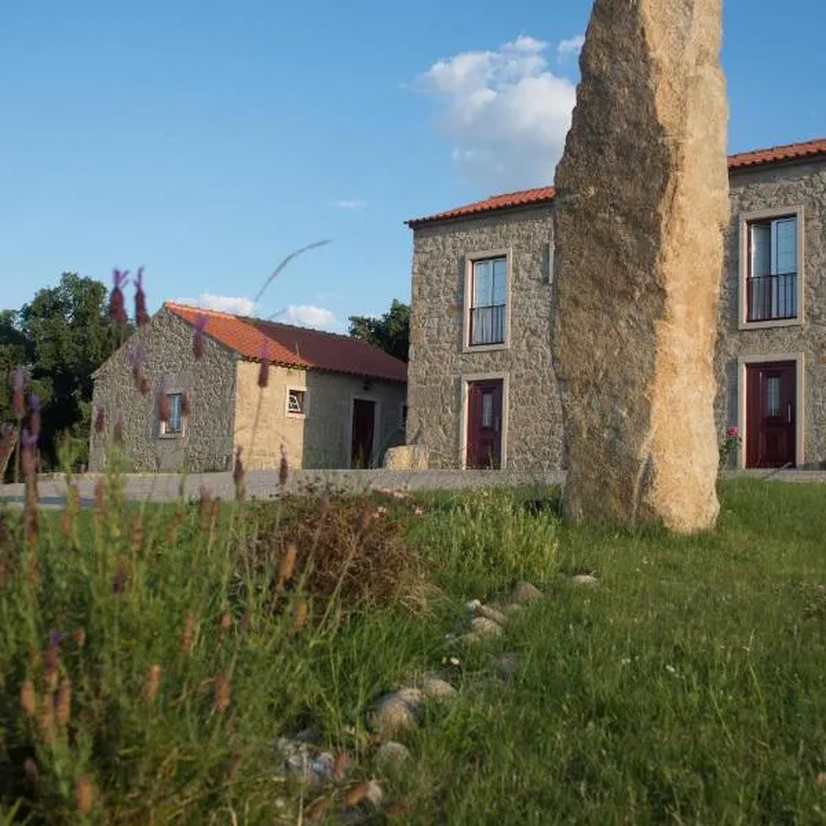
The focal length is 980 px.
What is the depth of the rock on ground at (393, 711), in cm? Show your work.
Endpoints: (371, 711), (418, 711)
True size ≈ 16.2 cm
Size in pixels = 418 − 371 = 47 px
Depth = focal length × true size / size in pixels = 980 × 16.2 / 47 = 337.8 cm
